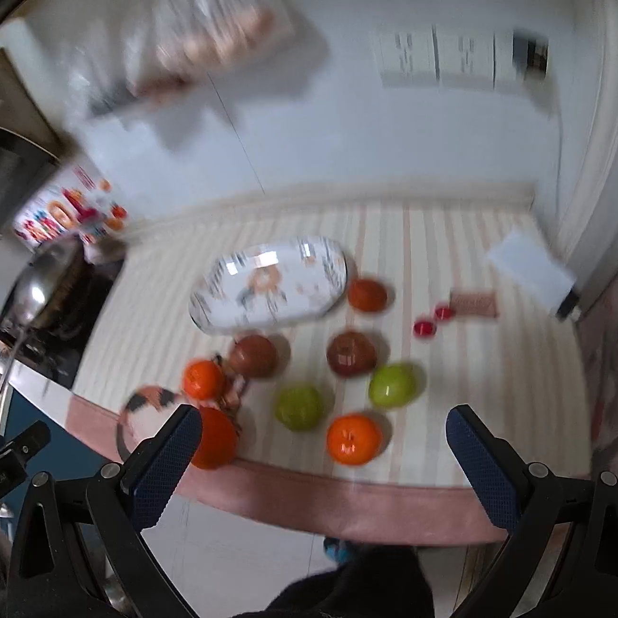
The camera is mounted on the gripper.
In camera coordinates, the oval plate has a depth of 19.0 inches.
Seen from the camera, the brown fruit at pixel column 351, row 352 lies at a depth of 13.7 inches.
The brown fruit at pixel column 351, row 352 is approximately 2.4 inches in width.
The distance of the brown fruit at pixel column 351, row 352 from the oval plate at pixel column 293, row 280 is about 7.6 inches.
